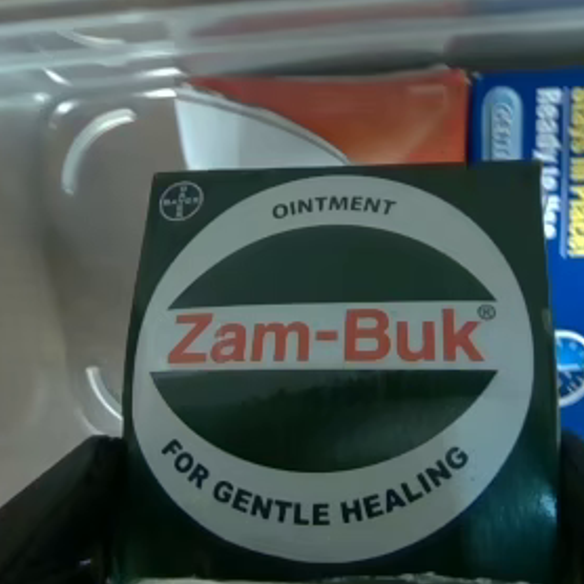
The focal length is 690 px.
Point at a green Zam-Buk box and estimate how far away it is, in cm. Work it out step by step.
Position in the image: (343, 358)
Edges: (127, 377), (553, 373)
Apparent size = sqrt((553 - 127)^2 + (377 - 373)^2) = 426 px
Actual size: about 5.5 cm
Depth = focal length * actual size / apparent size = 690 * 5.5 / 426 = 8.9 cm
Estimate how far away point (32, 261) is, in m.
0.206
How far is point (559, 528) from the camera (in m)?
0.080
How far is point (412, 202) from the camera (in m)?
0.097
